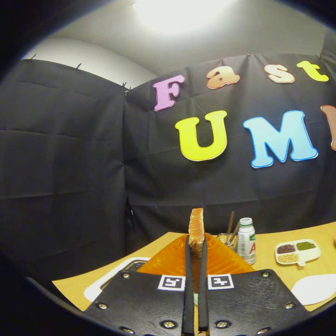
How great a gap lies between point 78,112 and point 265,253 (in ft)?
4.075

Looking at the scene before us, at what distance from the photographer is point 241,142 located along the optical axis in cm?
65.8

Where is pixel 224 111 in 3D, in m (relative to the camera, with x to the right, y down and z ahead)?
(0.284, -0.349, 0.723)

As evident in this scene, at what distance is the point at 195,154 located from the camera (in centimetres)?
77.9

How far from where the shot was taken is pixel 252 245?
0.325 m

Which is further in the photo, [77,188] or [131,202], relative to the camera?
[131,202]

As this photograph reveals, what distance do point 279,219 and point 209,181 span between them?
1.340ft

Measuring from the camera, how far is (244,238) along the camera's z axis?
33.8 centimetres

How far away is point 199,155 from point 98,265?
0.982 meters

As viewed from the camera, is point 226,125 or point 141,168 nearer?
point 226,125

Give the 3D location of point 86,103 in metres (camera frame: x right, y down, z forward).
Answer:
(-0.573, -0.493, 0.840)

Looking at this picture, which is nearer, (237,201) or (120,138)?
(237,201)

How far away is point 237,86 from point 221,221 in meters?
0.853

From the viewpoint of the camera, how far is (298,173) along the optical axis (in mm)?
490

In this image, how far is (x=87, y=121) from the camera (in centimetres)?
85.1

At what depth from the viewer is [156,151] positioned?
0.916 m

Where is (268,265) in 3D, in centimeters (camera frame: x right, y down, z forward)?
(28.0, 33.8, 29.0)

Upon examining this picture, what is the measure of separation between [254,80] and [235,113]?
287mm

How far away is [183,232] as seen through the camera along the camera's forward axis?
30.40 inches

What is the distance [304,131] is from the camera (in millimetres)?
470

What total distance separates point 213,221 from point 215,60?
1.208 meters
